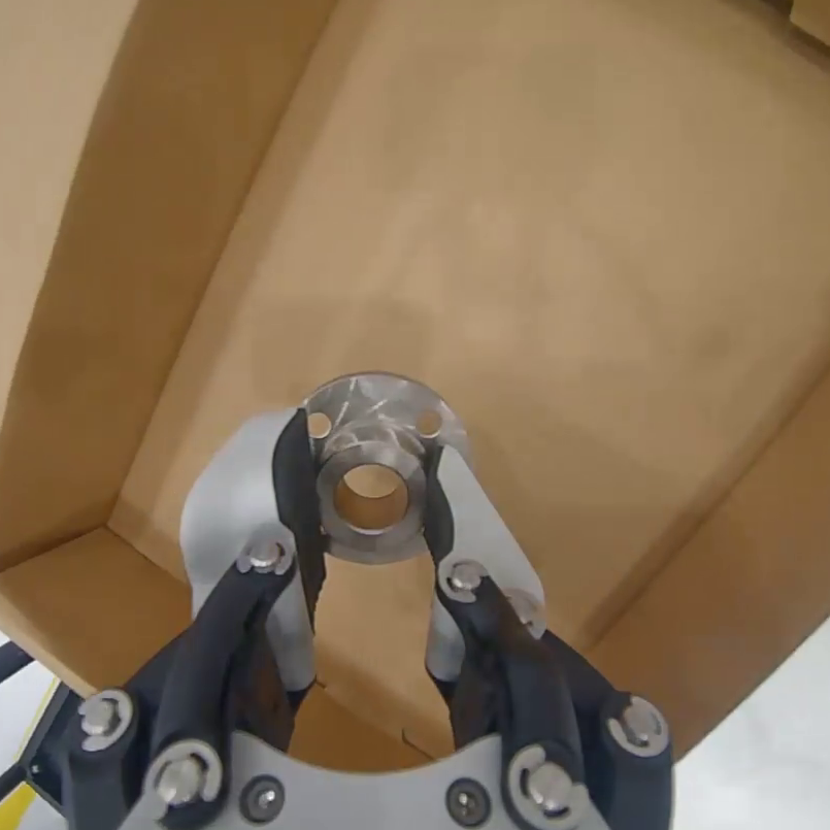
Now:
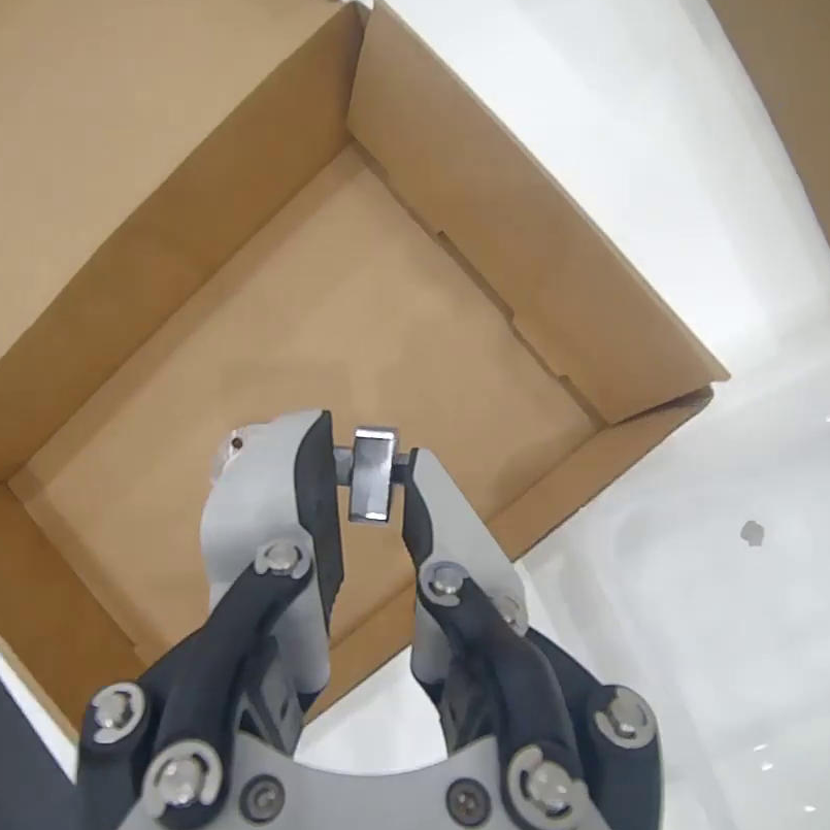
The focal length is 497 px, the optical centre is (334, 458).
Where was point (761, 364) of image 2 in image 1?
out of view
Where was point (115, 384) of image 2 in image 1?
[193, 355]
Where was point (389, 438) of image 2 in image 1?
moved
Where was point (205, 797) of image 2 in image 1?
on the gripper
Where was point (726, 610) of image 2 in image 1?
out of view
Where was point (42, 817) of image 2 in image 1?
out of view
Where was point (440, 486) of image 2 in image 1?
moved
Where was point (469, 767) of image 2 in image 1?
on the gripper
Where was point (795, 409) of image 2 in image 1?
out of view
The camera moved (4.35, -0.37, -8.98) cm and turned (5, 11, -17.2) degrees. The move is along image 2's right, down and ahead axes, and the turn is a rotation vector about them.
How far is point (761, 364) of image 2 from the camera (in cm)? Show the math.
In image 1: out of view, so can't triangulate
Estimated depth ~ 24.0 cm
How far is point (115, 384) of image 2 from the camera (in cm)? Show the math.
In image 1: (193, 355)
Lens distortion: small
Corrected for the turn = (193, 355) rotated by (-5, -11, 17.2) degrees = (121, 340)
Shift in y = 340 - 384 = -44 px
Pixels from centre = 340 - 458 = -118 px
Depth = (focal length * move down - pixels from centre * move ahead) / shift = (497 * (-0.37) - (-118) * (-8.98)) / (-44) = (-183.89 - 1059.64) / (-44) = -1243.53 / (-44) = 28.3 cm
